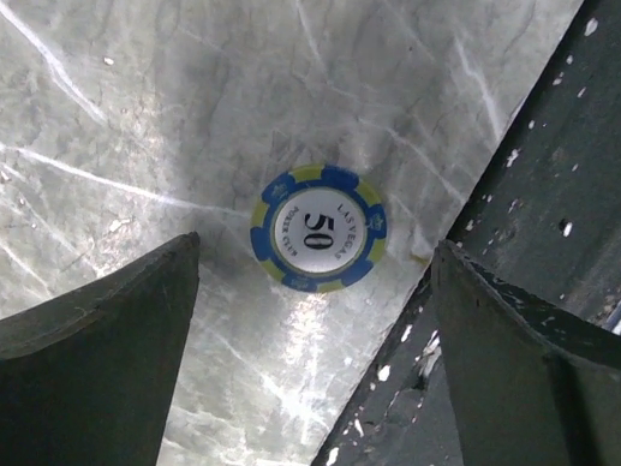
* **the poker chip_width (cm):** 4.0
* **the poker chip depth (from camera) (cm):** 15.2
